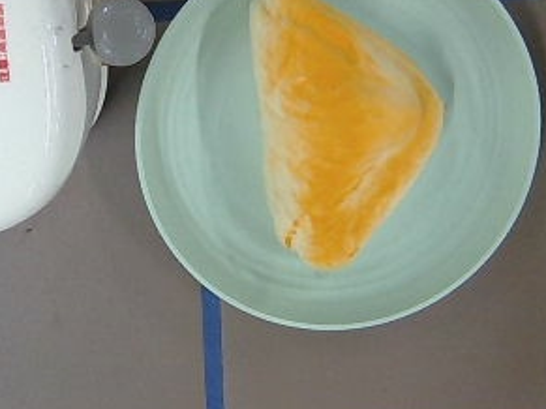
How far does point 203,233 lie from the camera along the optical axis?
44.7 cm

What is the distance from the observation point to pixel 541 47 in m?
0.456

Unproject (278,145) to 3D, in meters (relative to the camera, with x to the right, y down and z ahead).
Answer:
(0.003, -0.028, 0.410)

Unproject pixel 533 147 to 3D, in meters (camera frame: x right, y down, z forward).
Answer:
(0.128, -0.029, 0.445)

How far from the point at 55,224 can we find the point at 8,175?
168mm

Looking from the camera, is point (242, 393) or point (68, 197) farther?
point (242, 393)

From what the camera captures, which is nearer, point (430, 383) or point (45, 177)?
point (45, 177)

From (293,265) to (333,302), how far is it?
28mm

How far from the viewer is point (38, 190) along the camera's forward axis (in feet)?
0.936

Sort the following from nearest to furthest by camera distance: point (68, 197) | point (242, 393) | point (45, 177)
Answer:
point (45, 177) < point (68, 197) < point (242, 393)

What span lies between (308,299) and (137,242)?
0.307ft

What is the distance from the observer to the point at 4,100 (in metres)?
0.271

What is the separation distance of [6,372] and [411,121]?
0.819 ft

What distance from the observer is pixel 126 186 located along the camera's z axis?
445 millimetres

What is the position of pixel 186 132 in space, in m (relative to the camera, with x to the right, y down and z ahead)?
(-0.043, -0.036, 0.434)

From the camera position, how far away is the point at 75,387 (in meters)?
0.471

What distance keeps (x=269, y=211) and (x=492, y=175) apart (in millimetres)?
114

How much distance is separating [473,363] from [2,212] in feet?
0.998

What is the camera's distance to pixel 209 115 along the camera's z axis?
435 mm

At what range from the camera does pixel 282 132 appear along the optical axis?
0.407 meters

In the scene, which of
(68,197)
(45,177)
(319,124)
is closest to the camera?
(45,177)

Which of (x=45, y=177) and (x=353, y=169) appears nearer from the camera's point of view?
(x=45, y=177)

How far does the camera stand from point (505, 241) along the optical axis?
48.2 cm
